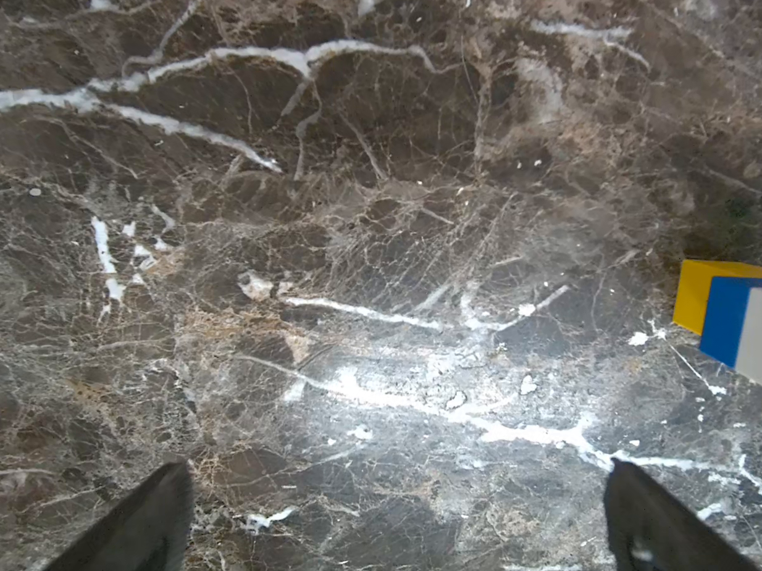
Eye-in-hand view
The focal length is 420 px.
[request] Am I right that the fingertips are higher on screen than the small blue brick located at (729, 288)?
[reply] no
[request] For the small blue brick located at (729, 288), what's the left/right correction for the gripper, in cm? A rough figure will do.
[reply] right: 13 centimeters
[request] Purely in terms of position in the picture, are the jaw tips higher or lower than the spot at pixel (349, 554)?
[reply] higher
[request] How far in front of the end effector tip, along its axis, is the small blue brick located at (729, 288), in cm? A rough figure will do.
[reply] about 8 centimeters
